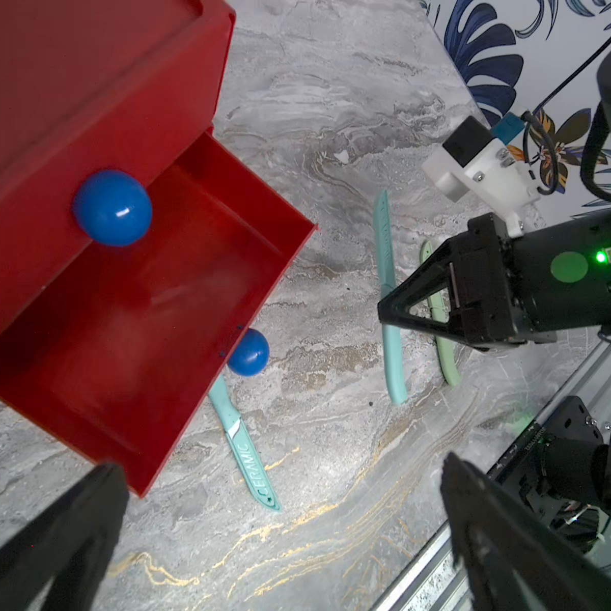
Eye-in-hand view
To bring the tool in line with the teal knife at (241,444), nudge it left.
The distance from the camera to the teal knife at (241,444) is 315 millimetres.
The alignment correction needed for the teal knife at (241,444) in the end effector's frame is 42 millimetres left and 173 millimetres down.
